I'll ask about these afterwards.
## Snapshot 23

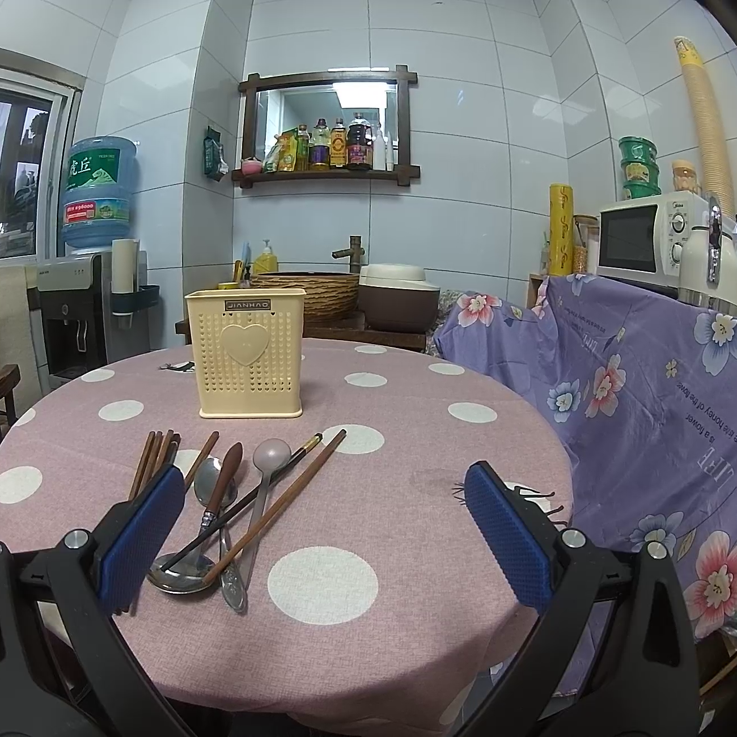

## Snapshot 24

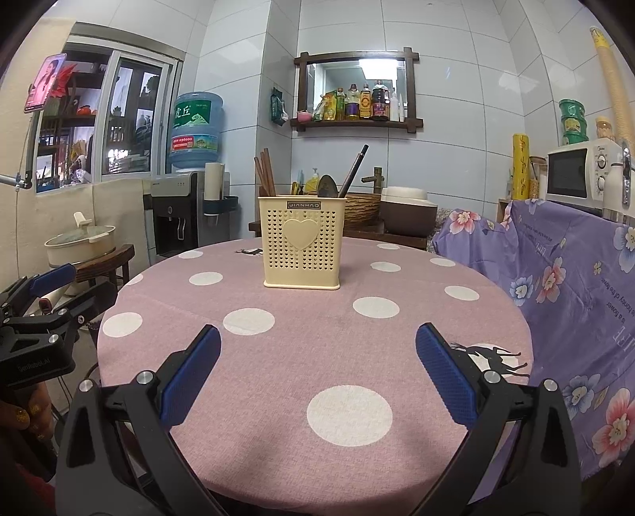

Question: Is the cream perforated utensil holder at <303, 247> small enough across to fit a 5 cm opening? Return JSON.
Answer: {"answer": false}

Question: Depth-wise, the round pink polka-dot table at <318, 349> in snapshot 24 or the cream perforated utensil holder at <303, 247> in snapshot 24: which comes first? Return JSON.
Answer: {"answer": "round pink polka-dot table"}

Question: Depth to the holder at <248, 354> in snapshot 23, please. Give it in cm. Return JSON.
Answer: {"answer_cm": 40.6}

